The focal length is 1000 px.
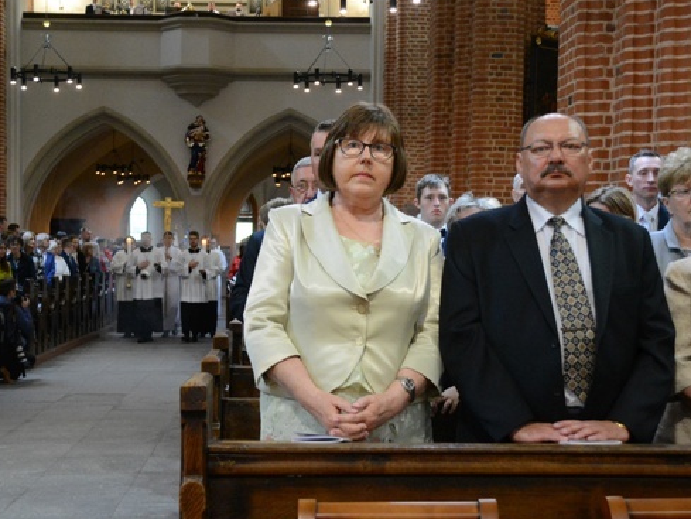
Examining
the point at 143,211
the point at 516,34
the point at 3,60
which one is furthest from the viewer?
the point at 143,211

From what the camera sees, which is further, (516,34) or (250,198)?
(250,198)

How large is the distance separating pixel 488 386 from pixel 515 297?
28 cm

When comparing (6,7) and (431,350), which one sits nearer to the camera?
(431,350)

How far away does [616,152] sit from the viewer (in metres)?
6.48

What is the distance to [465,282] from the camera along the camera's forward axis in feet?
9.74

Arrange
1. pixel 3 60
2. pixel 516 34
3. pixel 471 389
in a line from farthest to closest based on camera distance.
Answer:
pixel 3 60
pixel 516 34
pixel 471 389

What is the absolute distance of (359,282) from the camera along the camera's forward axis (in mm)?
2966

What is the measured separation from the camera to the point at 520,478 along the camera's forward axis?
248 centimetres

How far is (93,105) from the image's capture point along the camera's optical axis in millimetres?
23271

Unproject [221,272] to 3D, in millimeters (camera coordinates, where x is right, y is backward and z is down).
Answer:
(-2129, -17151, 218)

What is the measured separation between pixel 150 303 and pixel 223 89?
8.35 meters

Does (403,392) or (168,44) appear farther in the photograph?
(168,44)

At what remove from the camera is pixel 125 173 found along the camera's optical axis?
25826 millimetres

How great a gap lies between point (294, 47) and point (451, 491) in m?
21.8

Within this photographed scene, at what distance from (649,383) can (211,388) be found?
125 cm

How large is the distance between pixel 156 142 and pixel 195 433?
2164 cm

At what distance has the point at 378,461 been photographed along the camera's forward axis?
8.03 ft

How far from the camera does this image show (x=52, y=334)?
45.7 ft

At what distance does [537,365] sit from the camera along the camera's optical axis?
9.43ft

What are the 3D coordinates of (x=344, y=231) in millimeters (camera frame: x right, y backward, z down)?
(-5, -3098, -87)

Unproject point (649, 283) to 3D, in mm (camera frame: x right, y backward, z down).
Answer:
(896, -2981, 71)

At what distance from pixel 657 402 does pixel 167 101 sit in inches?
847
